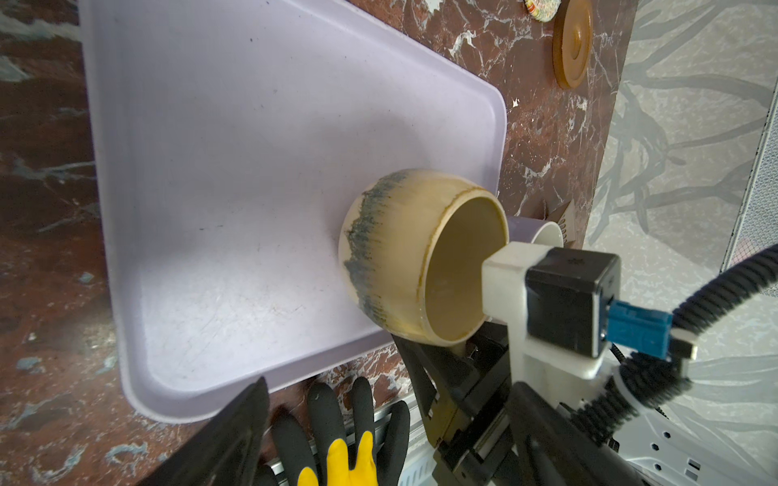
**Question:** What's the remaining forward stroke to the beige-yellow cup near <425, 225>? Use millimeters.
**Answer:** 60 mm

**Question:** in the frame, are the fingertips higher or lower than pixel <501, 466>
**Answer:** higher

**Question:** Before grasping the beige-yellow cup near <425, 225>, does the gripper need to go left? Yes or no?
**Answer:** no

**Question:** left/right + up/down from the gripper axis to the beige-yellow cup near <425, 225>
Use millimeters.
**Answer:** right 20 mm, up 35 mm

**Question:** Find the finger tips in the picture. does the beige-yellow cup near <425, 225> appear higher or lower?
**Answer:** higher

